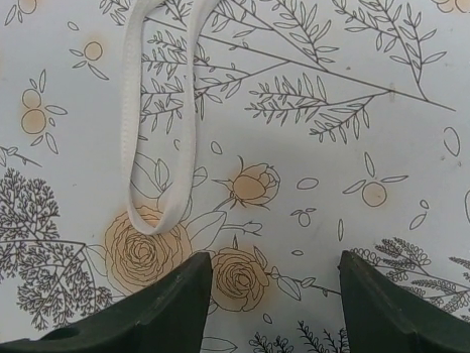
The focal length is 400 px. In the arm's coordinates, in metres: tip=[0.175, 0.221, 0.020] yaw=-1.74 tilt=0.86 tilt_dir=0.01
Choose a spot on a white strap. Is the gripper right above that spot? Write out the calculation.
White strap: at (147, 0)
Spot straight below the gripper: (280, 258)
Error right in the image ≈ -0.052 m
Error up in the image ≈ 0.103 m
Image right, in the arm's axes = (cos(yaw), sin(yaw)) = (cos(-1.74), sin(-1.74)) = (-0.168, -0.986)
Image up, in the arm's axes = (-sin(yaw), cos(yaw)) = (0.986, -0.168)
Move = error right × image right + error up × image up = -0.052 × (-0.168, -0.986) + 0.103 × (0.986, -0.168) = (0.110, 0.034) m
Target = tip + move = (0.175, 0.221) + (0.110, 0.034) = (0.285, 0.255) m
Length of the move = √(0.110² + 0.034²) = 0.115 m
Lined up (within 0.02 m)? 0.115 ≥ 0.02, so no
